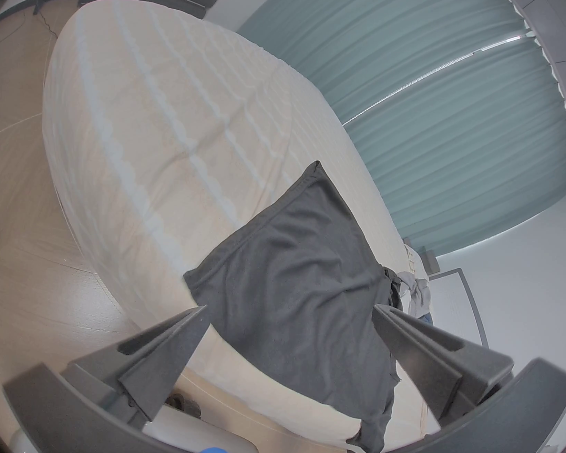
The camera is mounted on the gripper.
What distance is pixel 177,284 from the camera at? Round it. About 14 centimeters.
What distance is pixel 399,92 from the camera at? Round it. About 113 centimeters.
What distance is pixel 202,230 from the camera at? Round it. About 16 centimeters.
What distance is pixel 289,136 from the camera at? Round it. About 37 centimeters.
What distance is pixel 127,242 from the camera at? Round it. About 12 centimeters.
What distance is pixel 150,198 from the camera at? Round it. About 13 centimeters.
How far away does pixel 192,333 sit from the point where this was shot? Round it. Somewhere near 8 centimeters.
If you measured straight from pixel 202,230 to pixel 150,198 with a ruler, what would you get? Round it. 6 centimeters
